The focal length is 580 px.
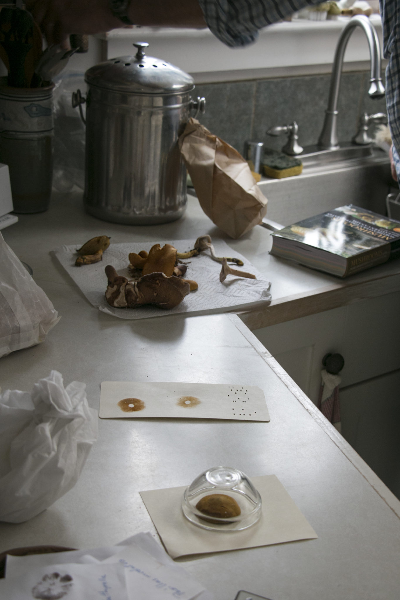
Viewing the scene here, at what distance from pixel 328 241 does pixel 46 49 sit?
2.26 feet

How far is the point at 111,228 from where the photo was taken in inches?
48.3

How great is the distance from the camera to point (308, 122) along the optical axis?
1.95 m

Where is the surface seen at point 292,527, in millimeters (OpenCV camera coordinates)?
(85, 211, 538)

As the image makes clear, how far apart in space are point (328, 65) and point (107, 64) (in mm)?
1016

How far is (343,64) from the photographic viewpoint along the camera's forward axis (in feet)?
6.12

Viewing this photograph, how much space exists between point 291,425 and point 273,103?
140cm

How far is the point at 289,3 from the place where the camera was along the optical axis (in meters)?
1.01

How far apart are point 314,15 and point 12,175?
1.13 m

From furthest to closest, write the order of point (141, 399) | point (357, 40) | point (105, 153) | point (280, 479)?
1. point (357, 40)
2. point (105, 153)
3. point (141, 399)
4. point (280, 479)

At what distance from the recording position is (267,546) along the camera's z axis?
0.52 meters

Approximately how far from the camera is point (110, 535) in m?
0.52

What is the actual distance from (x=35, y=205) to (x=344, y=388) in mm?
761

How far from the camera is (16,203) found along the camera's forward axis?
125cm

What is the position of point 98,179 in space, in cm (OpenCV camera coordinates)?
(-21, -25, 122)

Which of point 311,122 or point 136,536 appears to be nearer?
point 136,536

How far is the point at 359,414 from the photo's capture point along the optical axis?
121cm

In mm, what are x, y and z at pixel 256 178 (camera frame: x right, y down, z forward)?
(151, -322, 1539)

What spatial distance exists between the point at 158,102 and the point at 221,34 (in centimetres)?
18

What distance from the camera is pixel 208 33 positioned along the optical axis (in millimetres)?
1571

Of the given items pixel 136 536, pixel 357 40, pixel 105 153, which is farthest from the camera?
pixel 357 40

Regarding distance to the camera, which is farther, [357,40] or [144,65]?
[357,40]

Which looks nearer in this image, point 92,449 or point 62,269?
point 92,449
